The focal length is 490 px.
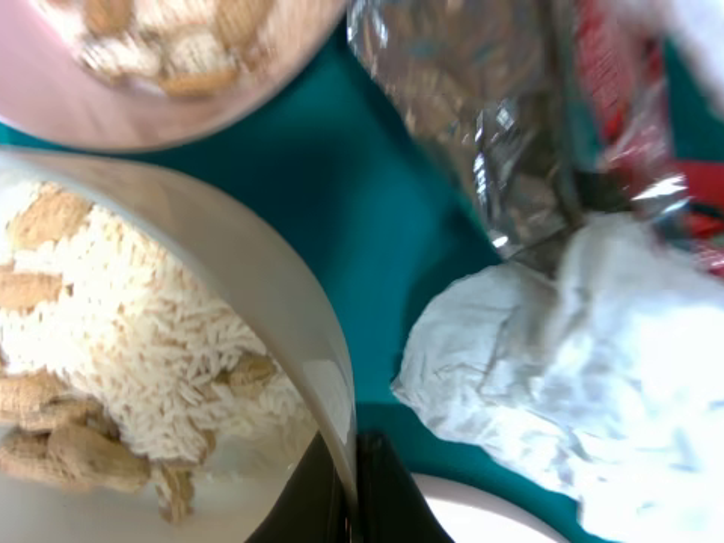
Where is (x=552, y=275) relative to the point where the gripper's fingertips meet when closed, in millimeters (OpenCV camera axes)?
(47, -33, 19)

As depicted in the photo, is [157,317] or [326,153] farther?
[326,153]

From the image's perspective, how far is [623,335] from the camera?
0.311 feet

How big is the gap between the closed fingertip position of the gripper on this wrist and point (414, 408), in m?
0.065

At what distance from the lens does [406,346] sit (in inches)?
5.65

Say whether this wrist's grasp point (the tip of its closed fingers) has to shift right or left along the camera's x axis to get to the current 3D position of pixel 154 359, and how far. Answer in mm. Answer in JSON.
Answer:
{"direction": "left", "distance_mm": 45}

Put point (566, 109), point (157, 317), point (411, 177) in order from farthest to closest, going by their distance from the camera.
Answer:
point (411, 177) → point (157, 317) → point (566, 109)

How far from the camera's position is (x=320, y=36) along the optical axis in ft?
0.402

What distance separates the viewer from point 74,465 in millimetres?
117

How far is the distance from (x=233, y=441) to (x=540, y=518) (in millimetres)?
115

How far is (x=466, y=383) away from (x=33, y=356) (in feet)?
0.373

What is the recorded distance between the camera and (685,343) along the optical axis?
0.304ft

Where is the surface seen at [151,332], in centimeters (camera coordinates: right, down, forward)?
(-4.8, 1.4, 11.0)

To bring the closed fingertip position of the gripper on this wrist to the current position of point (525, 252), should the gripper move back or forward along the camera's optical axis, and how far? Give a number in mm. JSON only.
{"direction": "forward", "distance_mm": 20}

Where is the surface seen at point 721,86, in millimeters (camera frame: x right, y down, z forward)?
(64, -33, 87)

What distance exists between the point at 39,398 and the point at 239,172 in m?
0.080

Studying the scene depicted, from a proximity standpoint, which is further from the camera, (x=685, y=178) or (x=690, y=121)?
(x=690, y=121)

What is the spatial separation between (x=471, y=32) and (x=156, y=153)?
0.098 metres

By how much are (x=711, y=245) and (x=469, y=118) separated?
0.057m

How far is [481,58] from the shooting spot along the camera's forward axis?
4.28 inches

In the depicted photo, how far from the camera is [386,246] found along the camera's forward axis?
150 mm

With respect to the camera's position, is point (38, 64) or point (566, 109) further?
point (38, 64)

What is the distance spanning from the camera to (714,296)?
86mm

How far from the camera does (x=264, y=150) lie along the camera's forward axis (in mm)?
145

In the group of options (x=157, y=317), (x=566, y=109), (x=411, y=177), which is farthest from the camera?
(x=411, y=177)

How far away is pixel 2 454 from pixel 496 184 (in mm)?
137

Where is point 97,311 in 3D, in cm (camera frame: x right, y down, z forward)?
(-6.0, 0.9, 10.9)
